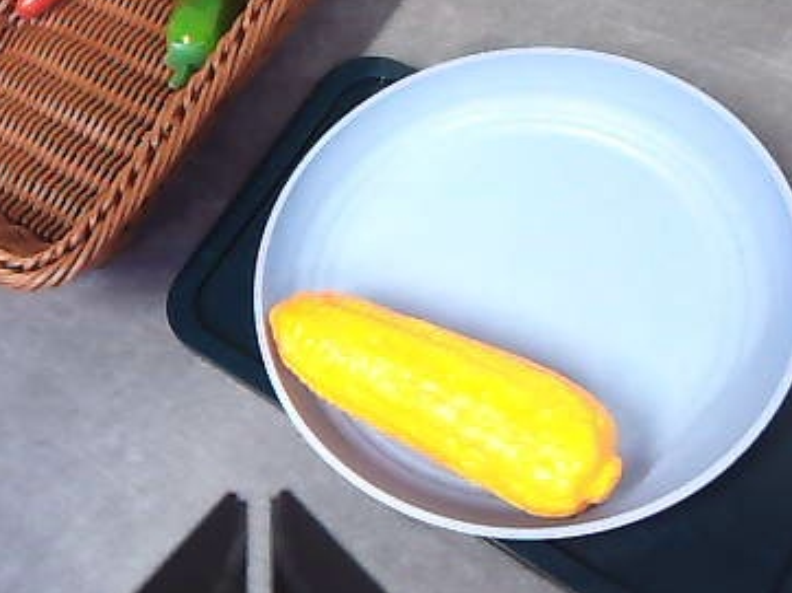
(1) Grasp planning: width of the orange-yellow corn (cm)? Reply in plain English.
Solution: Approximately 4.3 centimetres.
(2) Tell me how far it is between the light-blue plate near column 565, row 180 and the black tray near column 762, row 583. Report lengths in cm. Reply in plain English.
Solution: Approximately 16.5 centimetres.
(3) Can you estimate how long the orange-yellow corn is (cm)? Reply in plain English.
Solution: It comes to about 13.6 centimetres.
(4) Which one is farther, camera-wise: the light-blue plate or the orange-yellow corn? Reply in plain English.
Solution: Probably the light-blue plate.
